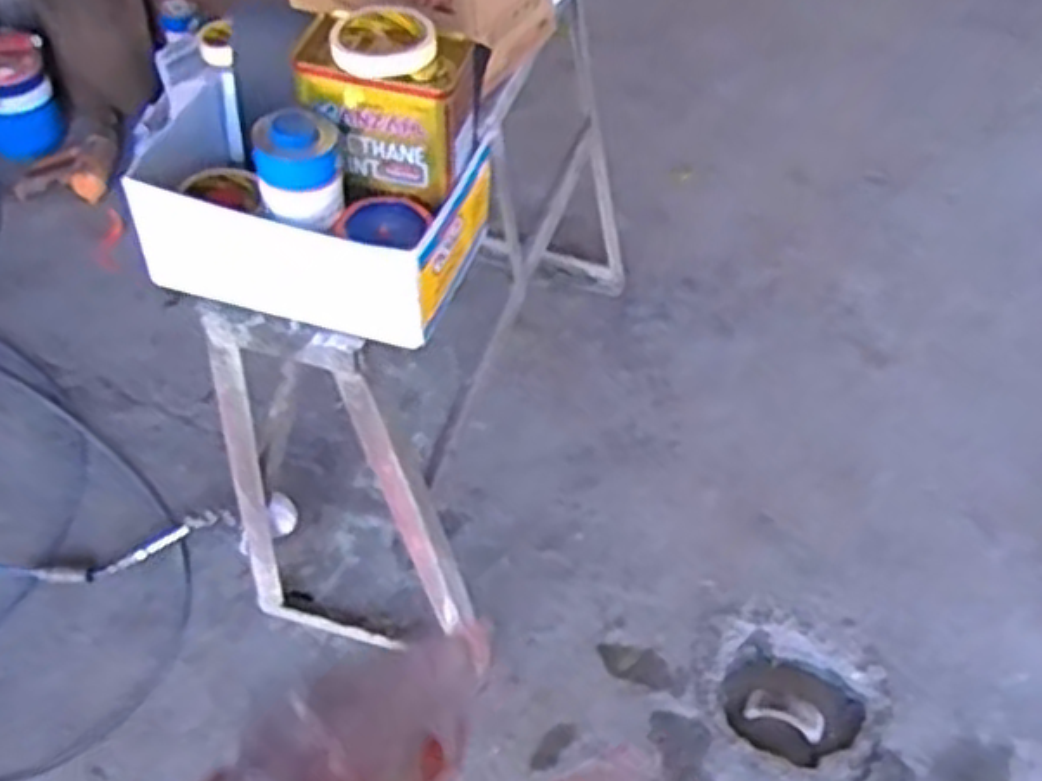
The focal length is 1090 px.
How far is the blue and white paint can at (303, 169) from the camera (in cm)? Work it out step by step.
Opposite edges: (299, 106), (299, 226)
Physical size ≈ 12.4 cm
Size in the image = 226 - 106 = 120 px
Distance from the camera = focal length × physical size / size in the image = 1090 × 12.4 / 120 = 112.6 cm
